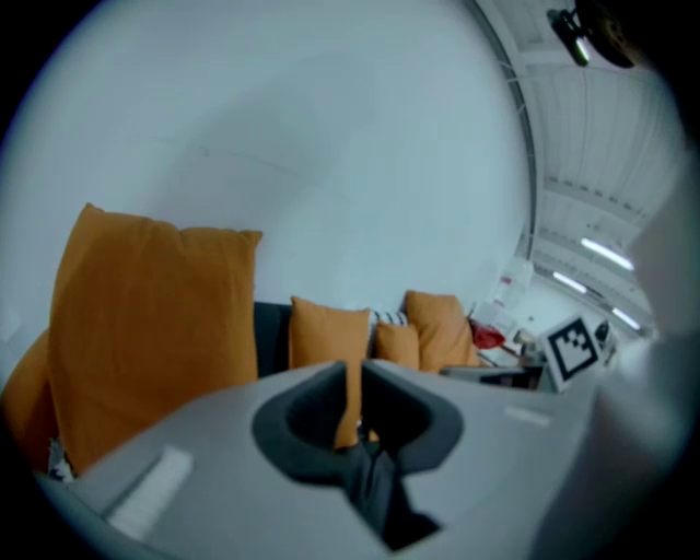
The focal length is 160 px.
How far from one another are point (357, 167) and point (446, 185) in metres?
0.40

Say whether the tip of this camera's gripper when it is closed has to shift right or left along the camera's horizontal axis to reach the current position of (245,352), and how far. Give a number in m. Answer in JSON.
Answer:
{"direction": "left", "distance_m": 0.147}

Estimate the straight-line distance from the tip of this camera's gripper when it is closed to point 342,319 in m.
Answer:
0.24

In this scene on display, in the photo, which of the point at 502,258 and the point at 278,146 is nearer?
the point at 278,146

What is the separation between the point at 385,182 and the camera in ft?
1.29

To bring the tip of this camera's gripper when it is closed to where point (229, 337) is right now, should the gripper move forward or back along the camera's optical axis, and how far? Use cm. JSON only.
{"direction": "forward", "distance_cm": 6.7}

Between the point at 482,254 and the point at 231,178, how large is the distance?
1313 mm

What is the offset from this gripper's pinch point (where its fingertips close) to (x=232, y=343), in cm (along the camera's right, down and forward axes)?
(-15.9, 2.6, 6.7)

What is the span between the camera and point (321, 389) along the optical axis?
0.08m

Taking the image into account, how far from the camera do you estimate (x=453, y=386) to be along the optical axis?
6.7 cm

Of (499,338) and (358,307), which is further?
(499,338)

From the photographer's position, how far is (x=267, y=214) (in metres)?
0.29

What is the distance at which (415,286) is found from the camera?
0.64m

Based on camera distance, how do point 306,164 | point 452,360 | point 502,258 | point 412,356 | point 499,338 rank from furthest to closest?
point 502,258 > point 499,338 > point 452,360 > point 412,356 > point 306,164

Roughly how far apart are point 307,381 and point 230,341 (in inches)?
6.53

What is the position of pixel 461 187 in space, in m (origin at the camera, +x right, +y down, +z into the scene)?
(0.466, -0.401, 0.563)

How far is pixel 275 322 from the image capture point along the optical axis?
0.35m

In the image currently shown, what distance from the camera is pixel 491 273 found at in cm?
121.2

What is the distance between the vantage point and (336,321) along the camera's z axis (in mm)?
336

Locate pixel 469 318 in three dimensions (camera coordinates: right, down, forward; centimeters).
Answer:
(79.0, 24.2, 94.1)

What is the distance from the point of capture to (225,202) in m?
0.25

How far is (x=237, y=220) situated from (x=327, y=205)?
191 mm

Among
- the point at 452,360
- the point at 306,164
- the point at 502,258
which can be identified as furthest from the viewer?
the point at 502,258

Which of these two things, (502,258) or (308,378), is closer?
(308,378)

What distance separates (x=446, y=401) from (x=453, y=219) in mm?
753

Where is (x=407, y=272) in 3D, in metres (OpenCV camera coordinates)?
(0.208, -0.035, 0.583)
